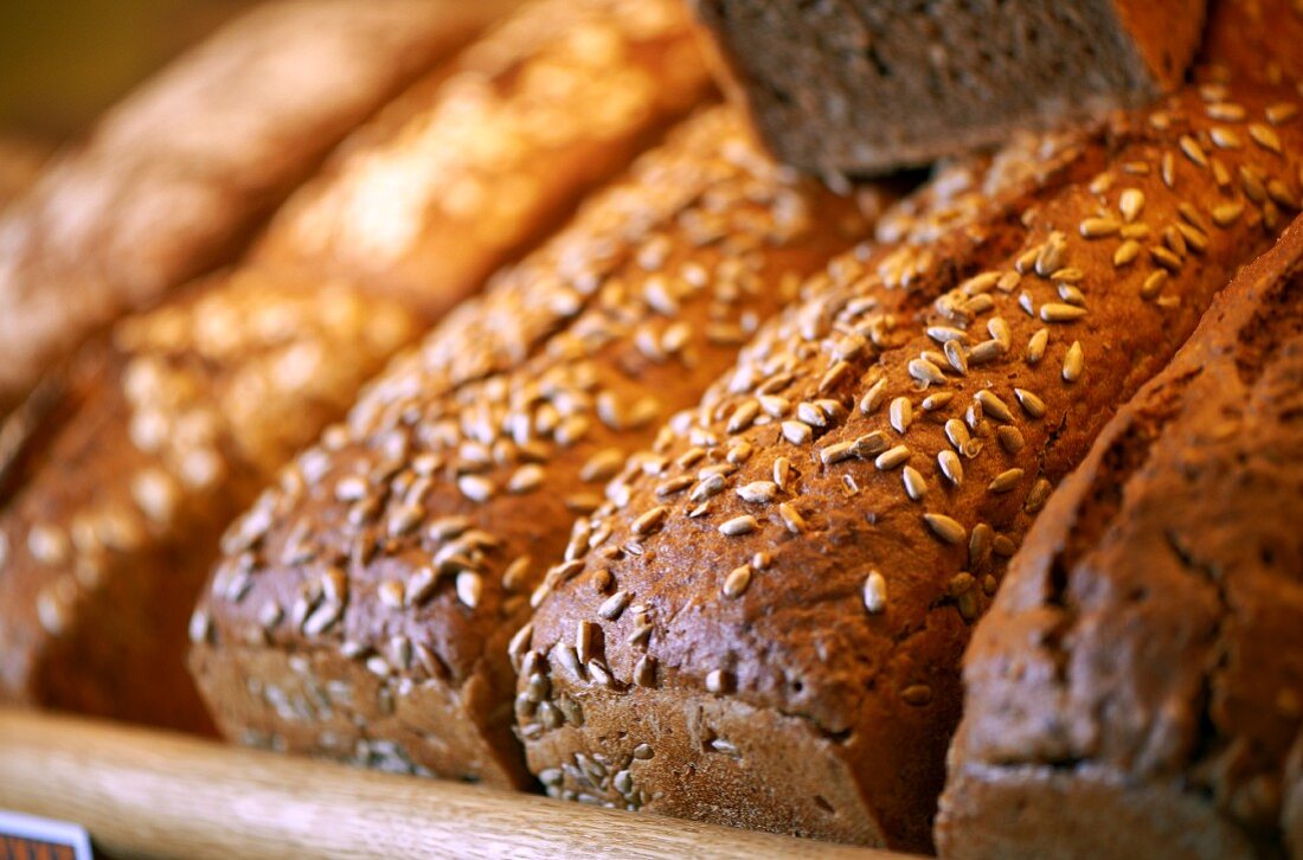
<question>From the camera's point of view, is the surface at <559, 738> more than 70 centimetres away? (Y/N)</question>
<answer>N</answer>
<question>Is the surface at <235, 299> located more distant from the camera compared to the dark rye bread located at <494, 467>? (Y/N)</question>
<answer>Y</answer>
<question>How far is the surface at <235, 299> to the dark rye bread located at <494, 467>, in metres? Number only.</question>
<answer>0.184</answer>
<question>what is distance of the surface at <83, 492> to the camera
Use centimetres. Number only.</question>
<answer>55.8</answer>
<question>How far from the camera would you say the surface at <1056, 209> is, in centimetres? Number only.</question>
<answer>41.2</answer>
